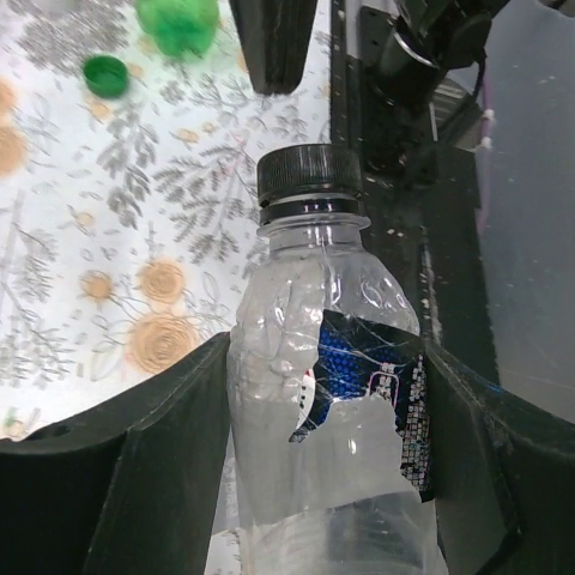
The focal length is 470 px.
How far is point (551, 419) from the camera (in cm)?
8.6
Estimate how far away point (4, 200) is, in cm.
29.0
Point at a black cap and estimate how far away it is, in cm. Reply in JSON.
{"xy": [310, 179], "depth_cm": 12.1}
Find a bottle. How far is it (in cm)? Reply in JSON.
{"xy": [326, 389], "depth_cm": 10.5}
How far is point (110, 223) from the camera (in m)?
0.308
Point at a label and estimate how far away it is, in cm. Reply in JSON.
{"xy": [367, 358], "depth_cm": 10.7}
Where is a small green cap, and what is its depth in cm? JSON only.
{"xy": [106, 74], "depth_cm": 34.3}
